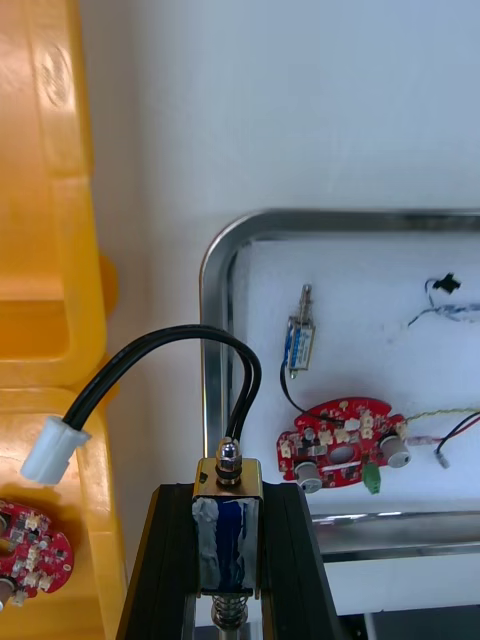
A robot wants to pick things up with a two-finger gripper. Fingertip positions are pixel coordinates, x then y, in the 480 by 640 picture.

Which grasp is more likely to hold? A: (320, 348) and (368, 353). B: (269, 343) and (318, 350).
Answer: B

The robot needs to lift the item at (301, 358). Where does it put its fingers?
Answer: [[266, 331], [324, 342]]

